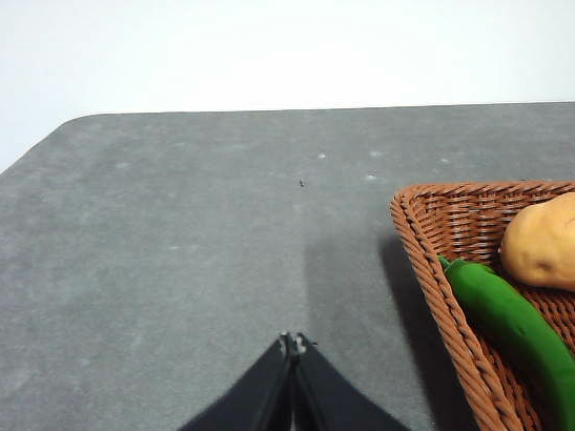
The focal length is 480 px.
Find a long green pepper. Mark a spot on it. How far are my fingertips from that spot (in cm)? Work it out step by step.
Where the fingertips would meet: pixel (295, 367), depth ≈ 12.3 cm
Long green pepper: pixel (520, 337), depth ≈ 25.4 cm
Forward = object depth - fingertip depth = 25.4 - 12.3 = 13.1 cm
Right of the fingertips ≈ 12.0 cm
Down from the fingertips ≈ 1.5 cm
Straight-line distance = √(forward² + right² + down²) = √(13.1² + 12.0² + 1.5²) = 17.8 cm
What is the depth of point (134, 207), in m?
0.476
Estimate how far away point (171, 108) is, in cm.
75.0
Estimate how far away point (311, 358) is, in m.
0.113
